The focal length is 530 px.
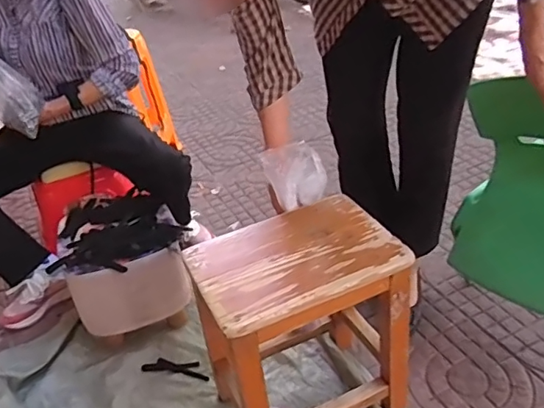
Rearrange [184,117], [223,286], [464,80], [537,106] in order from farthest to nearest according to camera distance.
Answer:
[184,117]
[464,80]
[537,106]
[223,286]

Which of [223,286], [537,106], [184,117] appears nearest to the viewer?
[223,286]

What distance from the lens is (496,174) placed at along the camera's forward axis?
1.05 metres

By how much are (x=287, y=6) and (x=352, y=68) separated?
1.75 m

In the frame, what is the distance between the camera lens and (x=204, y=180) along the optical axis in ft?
5.57

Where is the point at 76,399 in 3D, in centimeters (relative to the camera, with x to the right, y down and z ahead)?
(-39.6, 39.7, 103.5)

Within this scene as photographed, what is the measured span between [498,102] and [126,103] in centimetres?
87.2

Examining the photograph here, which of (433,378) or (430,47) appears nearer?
(430,47)

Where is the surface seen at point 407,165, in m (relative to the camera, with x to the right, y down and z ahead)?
(0.269, -0.075, 1.069)

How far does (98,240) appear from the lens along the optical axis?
3.552 ft

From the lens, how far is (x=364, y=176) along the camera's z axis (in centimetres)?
113.4

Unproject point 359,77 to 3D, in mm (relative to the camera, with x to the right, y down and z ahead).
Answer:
(170, -247, 1056)

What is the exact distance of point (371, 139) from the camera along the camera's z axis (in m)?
1.12

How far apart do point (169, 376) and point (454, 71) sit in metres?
0.81

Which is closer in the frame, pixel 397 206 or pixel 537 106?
pixel 537 106

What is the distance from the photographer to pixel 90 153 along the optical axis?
1287mm

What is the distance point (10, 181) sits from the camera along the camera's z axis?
1291mm

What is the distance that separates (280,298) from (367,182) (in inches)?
17.96

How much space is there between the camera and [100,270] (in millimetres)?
1046

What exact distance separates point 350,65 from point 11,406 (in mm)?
930

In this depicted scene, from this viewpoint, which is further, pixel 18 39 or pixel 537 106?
pixel 18 39

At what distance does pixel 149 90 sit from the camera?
5.446ft

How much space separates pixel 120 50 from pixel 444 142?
0.74 metres
